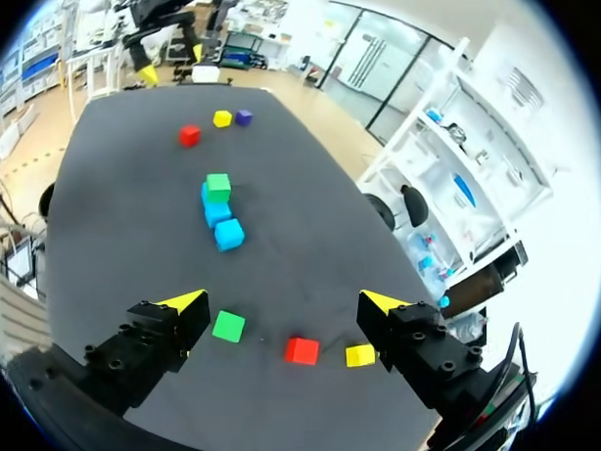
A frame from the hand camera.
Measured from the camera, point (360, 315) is 0.11 m away.
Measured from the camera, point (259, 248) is 0.31 m away.
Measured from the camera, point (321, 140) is 2.21 m away.
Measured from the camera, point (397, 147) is 1.36 m away.
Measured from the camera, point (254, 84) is 2.49 m away.
